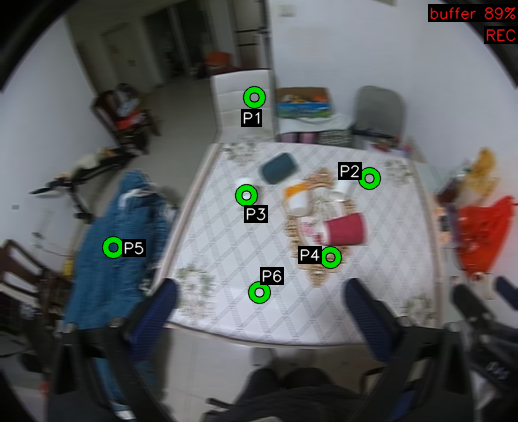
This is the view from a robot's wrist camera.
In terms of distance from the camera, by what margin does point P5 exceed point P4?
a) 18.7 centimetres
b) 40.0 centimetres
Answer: b
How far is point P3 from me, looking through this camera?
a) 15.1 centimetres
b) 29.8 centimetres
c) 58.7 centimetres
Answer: c
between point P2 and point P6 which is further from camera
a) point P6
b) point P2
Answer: b
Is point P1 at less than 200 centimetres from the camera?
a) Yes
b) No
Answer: a
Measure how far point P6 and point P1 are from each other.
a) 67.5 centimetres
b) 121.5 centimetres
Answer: b
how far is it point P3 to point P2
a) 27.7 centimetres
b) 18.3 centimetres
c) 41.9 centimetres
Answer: c
